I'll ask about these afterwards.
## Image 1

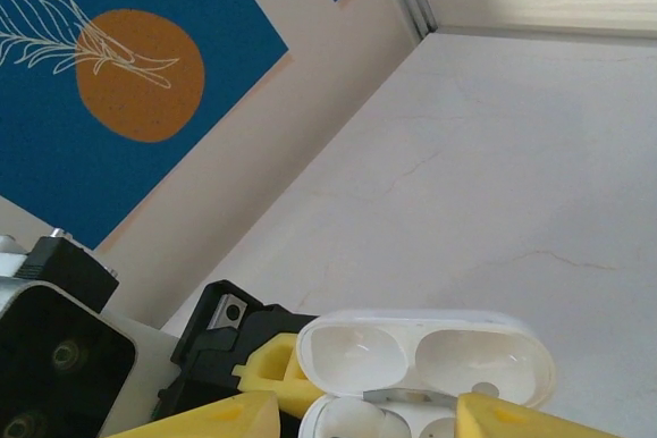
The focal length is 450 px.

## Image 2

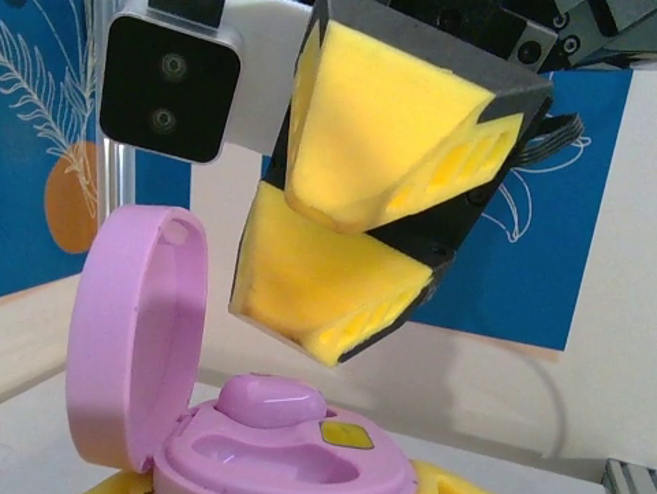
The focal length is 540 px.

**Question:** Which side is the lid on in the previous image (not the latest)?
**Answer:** Right

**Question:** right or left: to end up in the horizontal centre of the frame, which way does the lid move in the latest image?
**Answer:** Right

